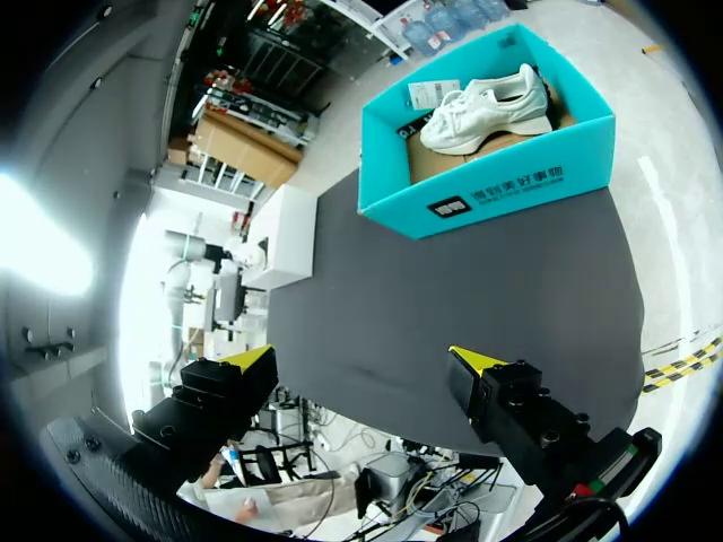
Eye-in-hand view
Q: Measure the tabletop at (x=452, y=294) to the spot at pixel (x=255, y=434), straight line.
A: 269.9 centimeters
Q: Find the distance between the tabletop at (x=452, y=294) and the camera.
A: 39.6 centimeters
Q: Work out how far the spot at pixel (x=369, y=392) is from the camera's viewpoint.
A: 48.6 centimeters
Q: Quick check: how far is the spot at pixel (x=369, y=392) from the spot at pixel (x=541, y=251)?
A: 44.6 centimeters
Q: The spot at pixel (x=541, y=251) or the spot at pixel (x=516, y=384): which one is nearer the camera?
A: The spot at pixel (x=516, y=384)
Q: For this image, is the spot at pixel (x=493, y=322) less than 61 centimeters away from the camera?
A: Yes
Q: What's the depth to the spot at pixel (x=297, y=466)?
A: 181.2 centimeters
